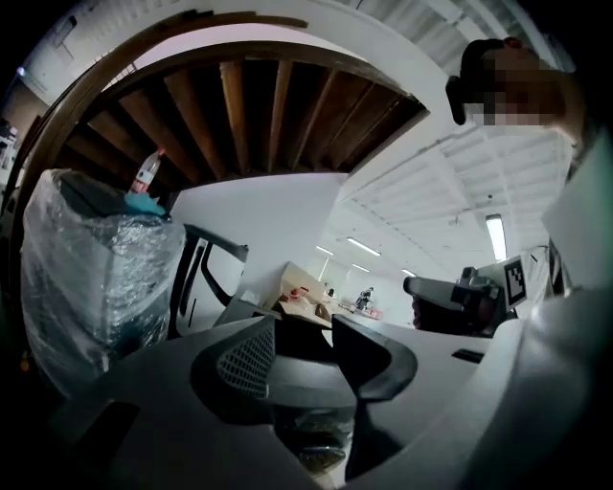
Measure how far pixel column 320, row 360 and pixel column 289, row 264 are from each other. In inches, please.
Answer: Roughly 48 inches.
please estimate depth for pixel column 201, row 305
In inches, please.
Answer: Roughly 34 inches.
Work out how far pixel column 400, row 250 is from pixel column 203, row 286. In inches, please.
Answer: Roughly 154 inches.
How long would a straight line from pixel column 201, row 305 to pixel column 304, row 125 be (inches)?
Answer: Roughly 60 inches.
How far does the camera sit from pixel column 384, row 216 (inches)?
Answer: Roughly 96 inches.
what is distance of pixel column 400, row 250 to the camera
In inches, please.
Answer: Roughly 127 inches.
